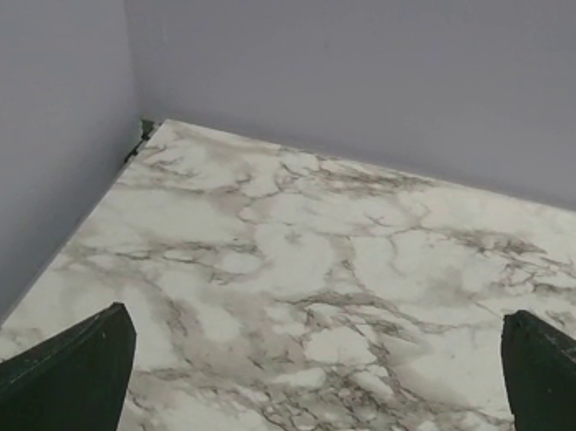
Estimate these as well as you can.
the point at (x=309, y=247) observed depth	62 cm
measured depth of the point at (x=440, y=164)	70 cm
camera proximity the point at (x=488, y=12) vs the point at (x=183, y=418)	the point at (x=183, y=418)
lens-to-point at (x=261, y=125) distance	74 cm
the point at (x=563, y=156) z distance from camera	65 cm
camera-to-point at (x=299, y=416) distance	48 cm
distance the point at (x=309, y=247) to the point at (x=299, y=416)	18 cm
